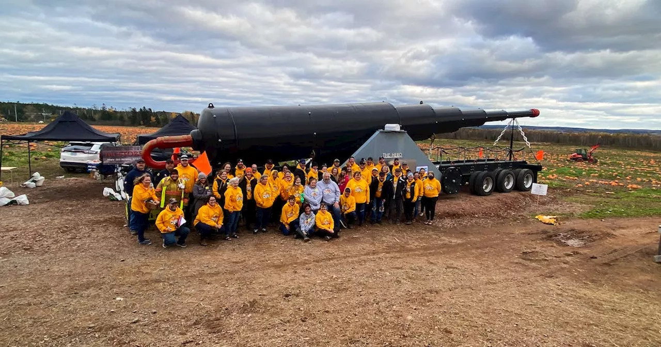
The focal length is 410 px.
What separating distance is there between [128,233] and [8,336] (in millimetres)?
4082

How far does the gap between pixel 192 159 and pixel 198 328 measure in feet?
18.7

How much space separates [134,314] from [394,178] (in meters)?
6.25

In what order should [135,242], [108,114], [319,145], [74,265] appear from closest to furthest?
[74,265]
[135,242]
[319,145]
[108,114]

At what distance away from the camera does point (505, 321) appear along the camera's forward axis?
4.77 meters

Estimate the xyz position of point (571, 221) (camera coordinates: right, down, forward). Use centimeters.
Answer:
(604, 121, 1016)

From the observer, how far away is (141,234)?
742 centimetres

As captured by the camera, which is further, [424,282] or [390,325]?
[424,282]

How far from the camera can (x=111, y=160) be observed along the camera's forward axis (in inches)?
510

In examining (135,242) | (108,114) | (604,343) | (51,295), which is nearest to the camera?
(604,343)

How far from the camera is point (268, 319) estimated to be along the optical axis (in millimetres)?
4695

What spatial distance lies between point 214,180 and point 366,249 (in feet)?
11.6

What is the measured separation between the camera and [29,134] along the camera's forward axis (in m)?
14.2

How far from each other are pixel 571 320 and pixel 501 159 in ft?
35.9

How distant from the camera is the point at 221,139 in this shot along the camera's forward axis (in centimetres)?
882

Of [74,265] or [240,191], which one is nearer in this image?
[74,265]

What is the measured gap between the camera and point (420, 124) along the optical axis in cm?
1180

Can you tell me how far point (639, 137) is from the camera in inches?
1927

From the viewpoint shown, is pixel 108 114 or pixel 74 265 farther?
pixel 108 114

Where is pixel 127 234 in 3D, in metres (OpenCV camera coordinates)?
(-4.04, 1.22, 8.06)

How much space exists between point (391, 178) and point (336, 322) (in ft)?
17.3

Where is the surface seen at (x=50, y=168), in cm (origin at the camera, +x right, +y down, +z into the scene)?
(-1217, -24, 1766)

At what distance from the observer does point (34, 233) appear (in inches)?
310
